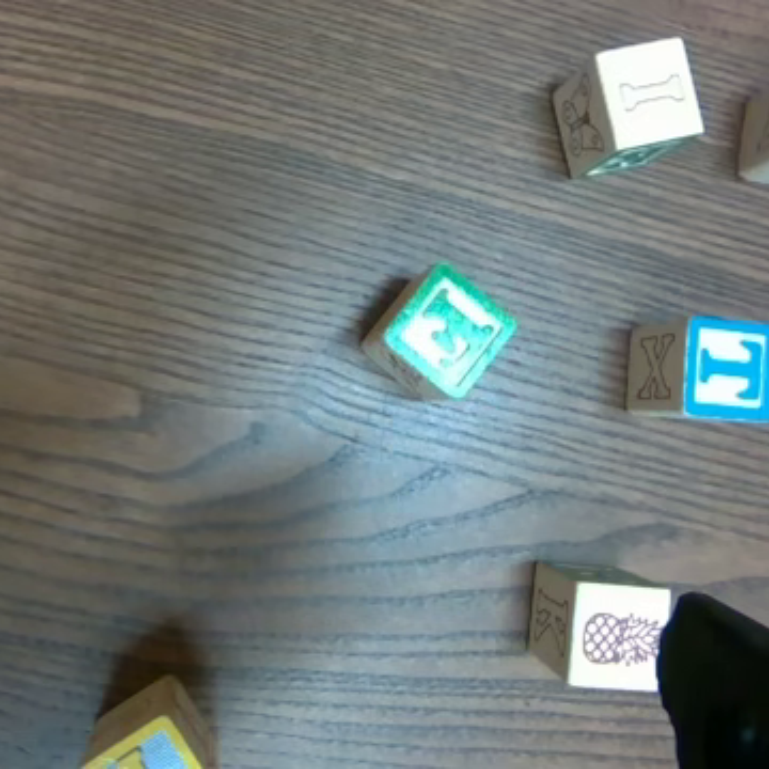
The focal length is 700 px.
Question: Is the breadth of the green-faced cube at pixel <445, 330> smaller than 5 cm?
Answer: Yes

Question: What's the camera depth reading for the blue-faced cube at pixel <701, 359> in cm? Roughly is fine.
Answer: About 21 cm

